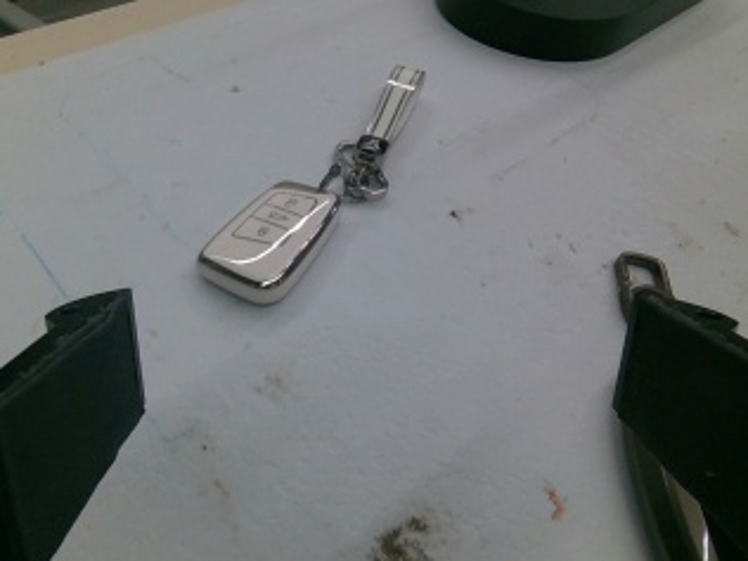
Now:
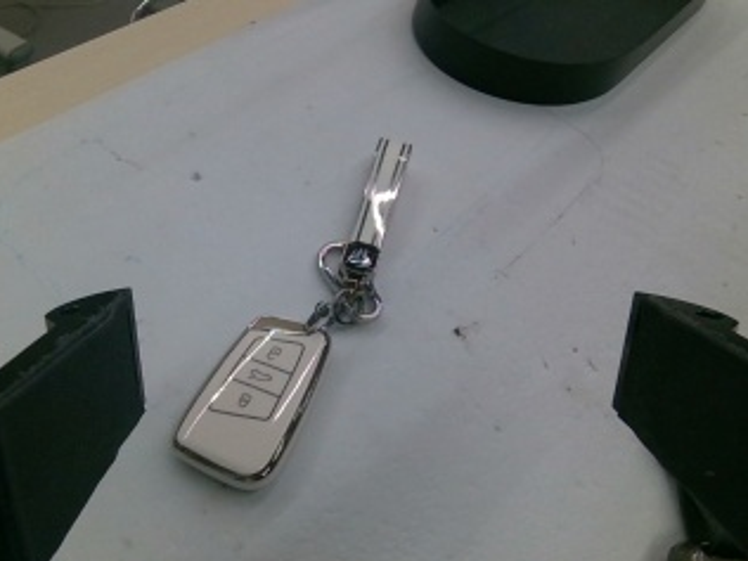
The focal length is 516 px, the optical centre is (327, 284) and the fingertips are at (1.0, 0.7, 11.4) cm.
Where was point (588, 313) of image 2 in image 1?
[573, 211]
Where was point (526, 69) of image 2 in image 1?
[532, 24]
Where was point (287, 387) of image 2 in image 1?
[300, 223]
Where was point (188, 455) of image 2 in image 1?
[210, 267]
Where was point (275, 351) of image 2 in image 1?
[292, 201]
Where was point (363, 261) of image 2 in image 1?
[374, 147]
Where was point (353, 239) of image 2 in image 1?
[366, 133]
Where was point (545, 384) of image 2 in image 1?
[529, 258]
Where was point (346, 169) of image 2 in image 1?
[365, 93]
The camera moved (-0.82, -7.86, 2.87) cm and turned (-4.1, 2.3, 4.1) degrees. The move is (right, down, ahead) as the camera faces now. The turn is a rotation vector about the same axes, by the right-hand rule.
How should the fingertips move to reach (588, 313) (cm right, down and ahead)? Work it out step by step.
Same point in image 1: (573, 211)
Lens distortion: small
Corrected for the turn = (573, 211) rotated by (4.1, -2.3, -4.1) degrees = (544, 158)
Disparity in y = 158 - 313 = -155 px
Pixels from centre = 158 - 284 = -126 px
Depth = (focal length * move down - pixels from centre * move ahead) / disparity = (516 * (-7.86) - (-126) * 2.87) / (-155) = (-4055.76 - (-361.62)) / (-155) = -3694.14 / (-155) = 23.8 cm
Right of the camera = (x - centre x) * depth / focal length = (588 - 327) * 23.8 / 516 = 12.0 cm
Down from the camera = (y - centre y) * depth / focal length = (313 - 284) * 23.8 / 516 = 1.3 cm
From the fingertips = (right, down, depth) - fingertips = (12.0, 1.3, 23.8) - (1.0, 0.7, 11.4) = (11.0, 0.6, 12.4) cm
Between the fingers? no
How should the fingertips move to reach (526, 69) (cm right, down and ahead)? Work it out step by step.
Same point in image 1: (532, 24)
Lens distortion: small
Corrected for the turn = (532, 24) rotated by (4.1, -2.3, -4.1) degrees = (495, -34)
Disparity in y = -34 - 69 = -103 px
Pixels from centre = -34 - 284 = -318 px
Depth = (focal length * move down - pixels from centre * move ahead) / disparity = (516 * (-7.86) - (-318) * 2.87) / (-103) = (-4055.76 - (-912.66)) / (-103) = -3143.1 / (-103) = 30.5 cm
Right of the camera = (x - centre x) * depth / focal length = (526 - 327) * 30.5 / 516 = 11.8 cm
Down from the camera = (y - centre y) * depth / focal length = (69 - 284) * 30.5 / 516 = -12.7 cm
From the fingertips = (right, down, depth) - fingertips = (11.8, -12.7, 30.5) - (1.0, 0.7, 11.4) = (10.8, -13.4, 19.1) cm
Between the fingers? no
